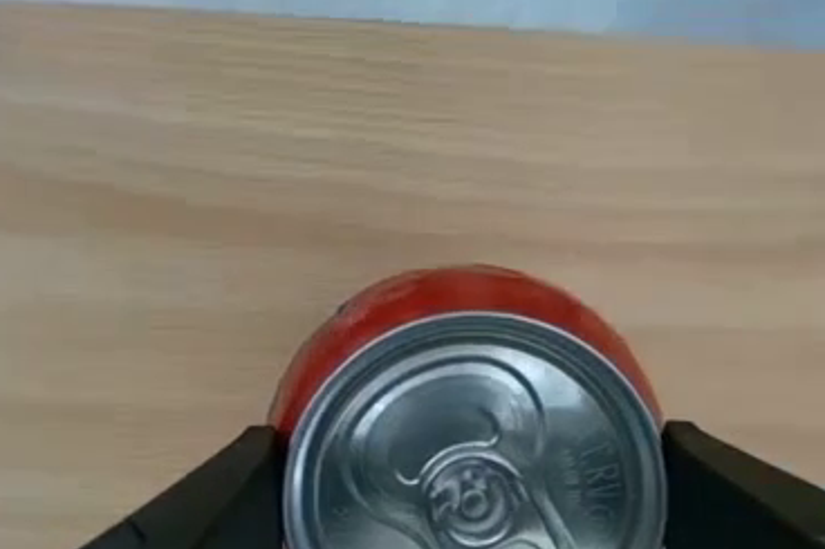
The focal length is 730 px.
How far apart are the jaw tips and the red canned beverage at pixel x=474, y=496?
0.9 cm.
